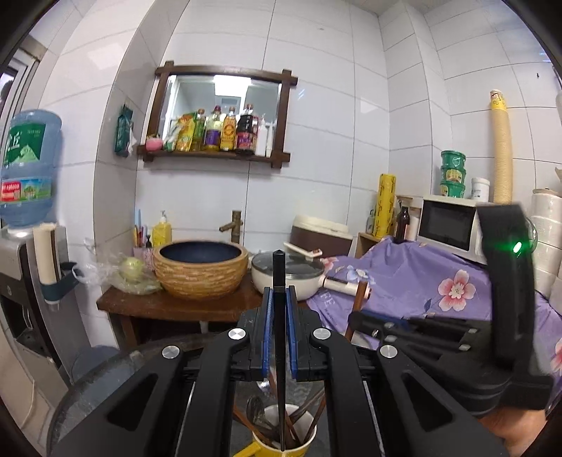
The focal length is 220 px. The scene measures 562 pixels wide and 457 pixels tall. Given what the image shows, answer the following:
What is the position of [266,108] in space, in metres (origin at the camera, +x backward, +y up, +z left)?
(-1.003, 0.685, 0.075)

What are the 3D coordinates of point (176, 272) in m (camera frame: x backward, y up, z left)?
(-0.636, -0.115, 0.339)

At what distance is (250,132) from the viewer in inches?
35.41

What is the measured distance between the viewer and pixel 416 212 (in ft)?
3.13

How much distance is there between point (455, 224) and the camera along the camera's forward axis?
2.327 ft

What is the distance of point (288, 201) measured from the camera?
3.721 ft

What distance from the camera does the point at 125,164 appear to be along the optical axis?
2.450 feet

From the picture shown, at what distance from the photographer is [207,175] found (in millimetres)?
998

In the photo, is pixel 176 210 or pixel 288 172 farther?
pixel 288 172

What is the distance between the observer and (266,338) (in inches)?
3.12

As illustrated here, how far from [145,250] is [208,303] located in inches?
17.30

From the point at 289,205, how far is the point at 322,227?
255 millimetres

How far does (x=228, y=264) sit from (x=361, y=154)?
1.02m

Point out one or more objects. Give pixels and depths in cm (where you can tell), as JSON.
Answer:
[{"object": "yellow cup", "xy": [291, 452]}, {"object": "slim black chopstick", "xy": [279, 338], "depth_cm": 12.0}]

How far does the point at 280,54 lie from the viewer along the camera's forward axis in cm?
93.3

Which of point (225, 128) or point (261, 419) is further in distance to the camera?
point (225, 128)

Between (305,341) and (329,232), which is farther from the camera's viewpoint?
(329,232)

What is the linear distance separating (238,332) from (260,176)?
1.05 meters
